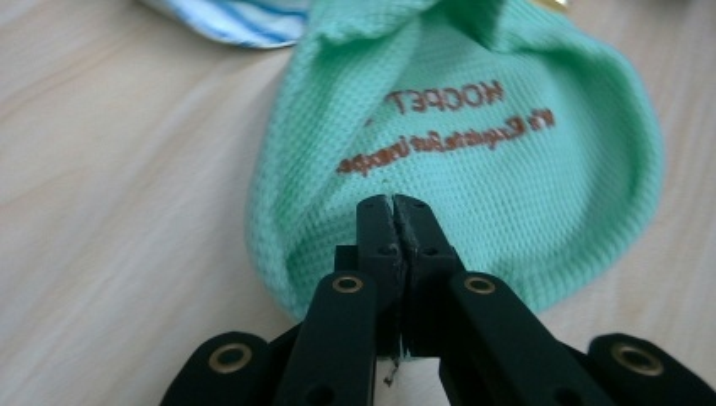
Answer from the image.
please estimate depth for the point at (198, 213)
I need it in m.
0.109 m.
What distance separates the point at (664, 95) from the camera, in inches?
6.0 in.
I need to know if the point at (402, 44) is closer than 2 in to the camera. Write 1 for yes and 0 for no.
0
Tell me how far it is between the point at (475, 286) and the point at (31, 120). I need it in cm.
13.4 cm.
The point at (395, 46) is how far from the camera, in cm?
11.9 cm.
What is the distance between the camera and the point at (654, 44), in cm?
16.1 cm.
